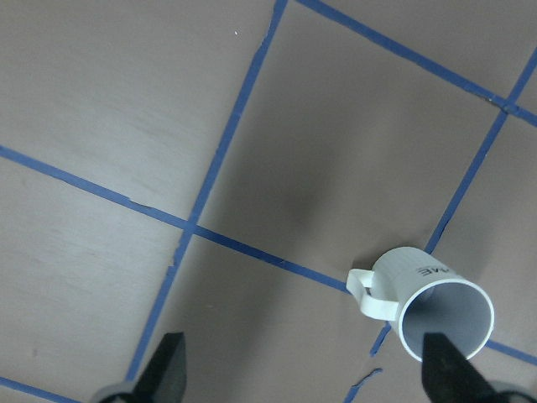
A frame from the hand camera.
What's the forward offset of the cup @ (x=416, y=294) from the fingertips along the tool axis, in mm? 183
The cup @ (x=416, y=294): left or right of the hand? right
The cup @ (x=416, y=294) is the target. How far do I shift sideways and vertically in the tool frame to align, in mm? right: 118; down: 44
